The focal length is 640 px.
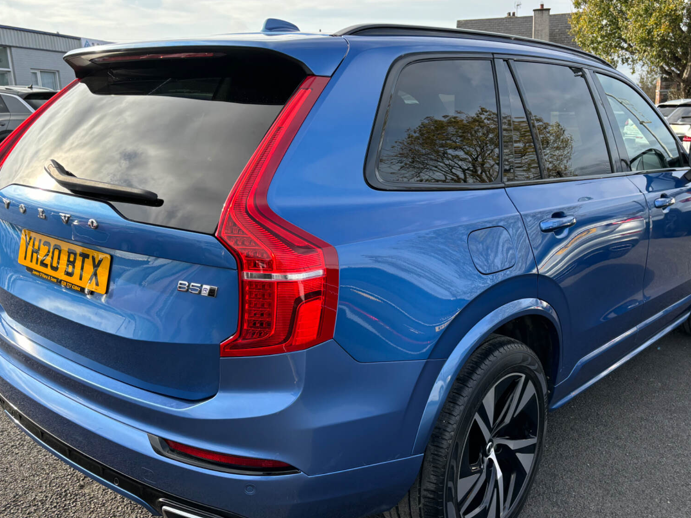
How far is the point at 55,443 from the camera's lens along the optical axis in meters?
2.02

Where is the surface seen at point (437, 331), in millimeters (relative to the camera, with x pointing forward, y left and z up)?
(1878, -269, -212)

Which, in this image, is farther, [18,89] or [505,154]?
[18,89]

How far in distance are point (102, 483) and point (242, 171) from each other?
1.03m

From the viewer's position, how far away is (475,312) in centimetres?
202

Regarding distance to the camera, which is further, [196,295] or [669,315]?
[669,315]

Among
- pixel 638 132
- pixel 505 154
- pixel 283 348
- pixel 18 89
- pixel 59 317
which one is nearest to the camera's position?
pixel 283 348

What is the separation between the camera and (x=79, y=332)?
1916 millimetres

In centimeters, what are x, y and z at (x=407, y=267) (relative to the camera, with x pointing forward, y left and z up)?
(180, -17, -2)

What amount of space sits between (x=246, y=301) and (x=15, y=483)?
176cm

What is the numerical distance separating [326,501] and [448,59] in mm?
1503

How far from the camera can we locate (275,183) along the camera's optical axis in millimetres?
1645

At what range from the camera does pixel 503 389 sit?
223 cm

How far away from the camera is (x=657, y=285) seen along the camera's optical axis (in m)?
3.24

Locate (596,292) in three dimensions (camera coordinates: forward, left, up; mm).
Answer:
(2695, -1055, -140)

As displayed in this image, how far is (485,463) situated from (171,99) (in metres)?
1.60

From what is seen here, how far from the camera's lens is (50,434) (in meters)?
2.00

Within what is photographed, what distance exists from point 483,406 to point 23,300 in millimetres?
1565

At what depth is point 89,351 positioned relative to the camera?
1.91 meters

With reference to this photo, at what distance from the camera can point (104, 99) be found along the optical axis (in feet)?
7.24

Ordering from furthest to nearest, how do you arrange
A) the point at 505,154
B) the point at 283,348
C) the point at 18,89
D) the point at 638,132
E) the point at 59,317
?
the point at 18,89, the point at 638,132, the point at 505,154, the point at 59,317, the point at 283,348

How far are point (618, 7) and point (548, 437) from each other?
2636cm

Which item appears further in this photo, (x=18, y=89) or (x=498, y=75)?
(x=18, y=89)
